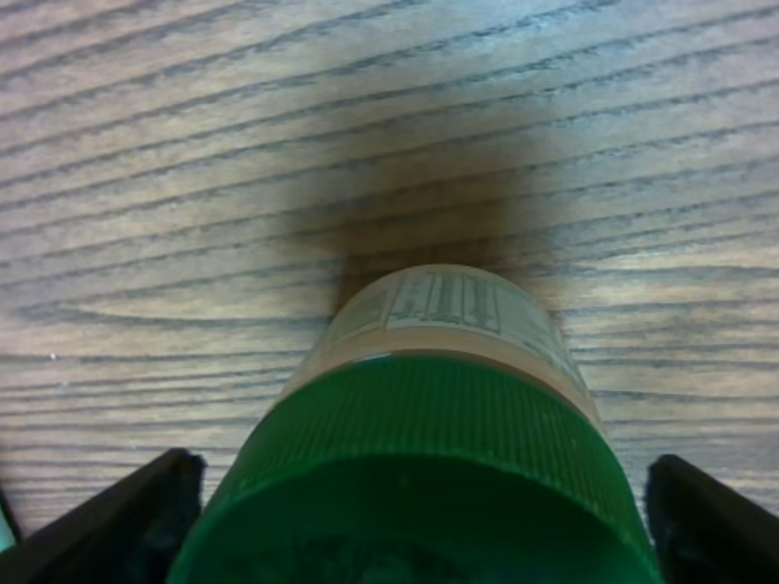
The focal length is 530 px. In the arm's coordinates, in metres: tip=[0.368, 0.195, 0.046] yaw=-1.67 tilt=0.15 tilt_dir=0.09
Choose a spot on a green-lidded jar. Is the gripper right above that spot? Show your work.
Green-lidded jar: pixel (426, 471)
Going straight down, the gripper lands at: (442, 364)
Gap right in the picture ≈ 0.000 m
Gap up in the picture ≈ 0.024 m, ignoring height (the point only appears below the landing spot because of the viewpoint)
Picture right, in the arm's axes = (cos(yaw), sin(yaw)) = (cos(-1.67), sin(-1.67)) = (-0.099, -0.995)
Picture up, in the arm's axes = (-sin(yaw), cos(yaw)) = (0.995, -0.099)
Move = gap right × picture right + gap up × picture up = 0.000 × (-0.099, -0.995) + 0.024 × (0.995, -0.099) = (0.024, -0.002) m
New position = tip + move = (0.368, 0.195) + (0.024, -0.002) = (0.392, 0.193) m
Distance to move = √(0.024² + (-0.002)²) = 0.024 m
Lined up (within 0.02 m)? 0.024 ≥ 0.02, so no
